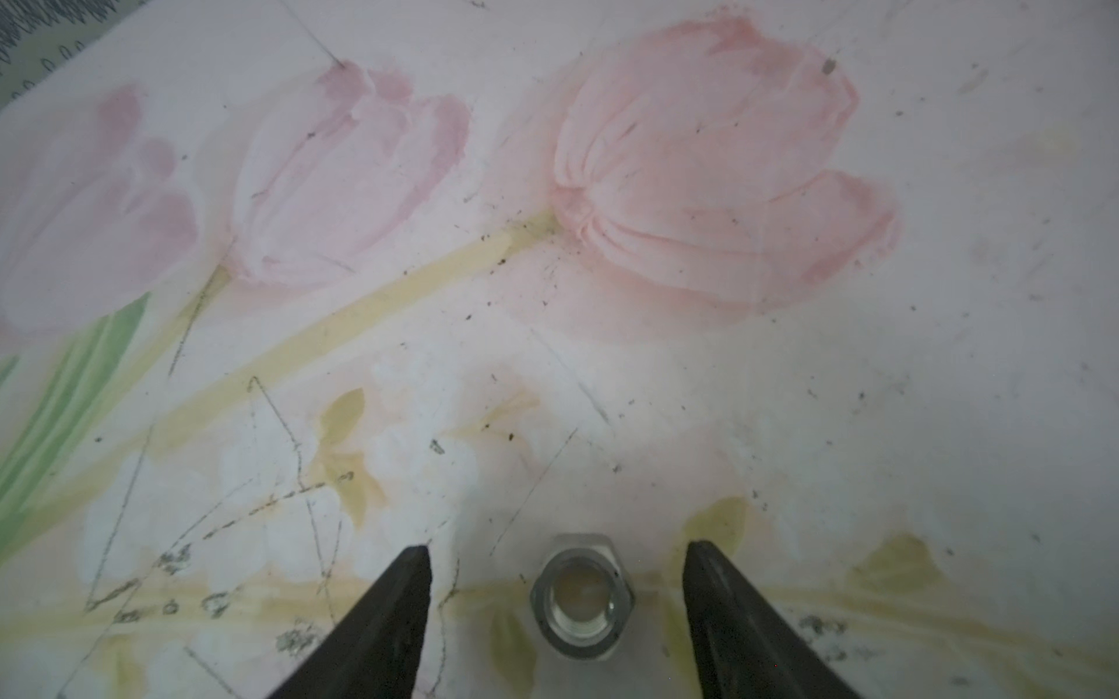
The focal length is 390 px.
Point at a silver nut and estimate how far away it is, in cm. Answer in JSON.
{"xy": [580, 598], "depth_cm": 9.7}
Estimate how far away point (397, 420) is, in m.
0.122
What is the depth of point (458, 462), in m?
0.116
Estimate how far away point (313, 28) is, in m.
0.177
